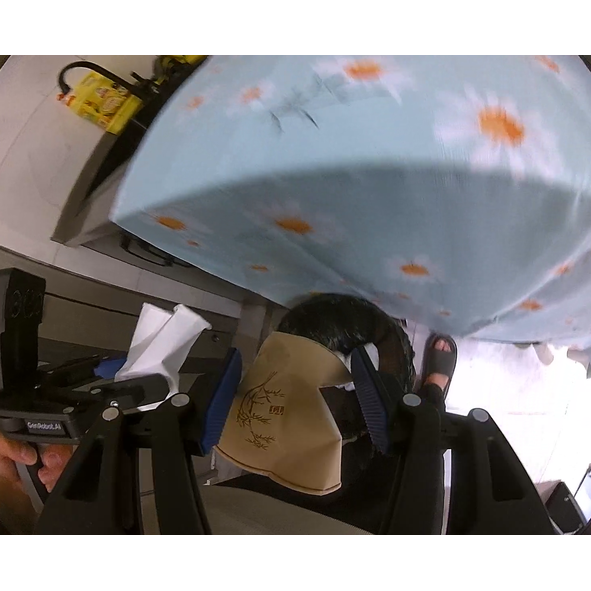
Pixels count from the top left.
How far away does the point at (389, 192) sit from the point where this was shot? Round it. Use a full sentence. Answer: In this image, the depth of the point at (389, 192) is roughly 3 inches.
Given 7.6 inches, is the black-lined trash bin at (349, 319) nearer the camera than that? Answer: no
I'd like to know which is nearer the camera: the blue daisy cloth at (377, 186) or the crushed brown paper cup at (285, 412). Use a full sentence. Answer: Of the blue daisy cloth at (377, 186) and the crushed brown paper cup at (285, 412), nearest the camera position is the blue daisy cloth.
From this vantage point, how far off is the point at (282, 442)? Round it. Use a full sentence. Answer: The depth at the point at (282, 442) is 4 inches.
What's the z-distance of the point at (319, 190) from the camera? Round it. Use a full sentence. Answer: The z-distance from the camera to the point at (319, 190) is 4 inches.
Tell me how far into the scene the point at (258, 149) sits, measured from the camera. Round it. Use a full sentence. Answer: From the viewpoint of this photo, the point at (258, 149) is 4 inches away.
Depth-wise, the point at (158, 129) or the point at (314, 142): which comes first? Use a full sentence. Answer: Looking at the point at (158, 129) and the point at (314, 142), what sits nearer the lens is the point at (314, 142).
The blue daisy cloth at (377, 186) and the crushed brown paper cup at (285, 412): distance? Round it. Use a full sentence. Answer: The distance from the blue daisy cloth at (377, 186) to the crushed brown paper cup at (285, 412) is 4 inches.
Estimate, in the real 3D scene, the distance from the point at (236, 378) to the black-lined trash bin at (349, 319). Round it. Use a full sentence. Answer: A string stretched from the point at (236, 378) to the black-lined trash bin at (349, 319) would measure 15 inches.
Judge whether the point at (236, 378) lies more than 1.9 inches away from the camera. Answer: yes
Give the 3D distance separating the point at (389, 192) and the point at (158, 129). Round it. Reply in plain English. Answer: Straight-line distance, the point at (389, 192) to the point at (158, 129): 10 inches.
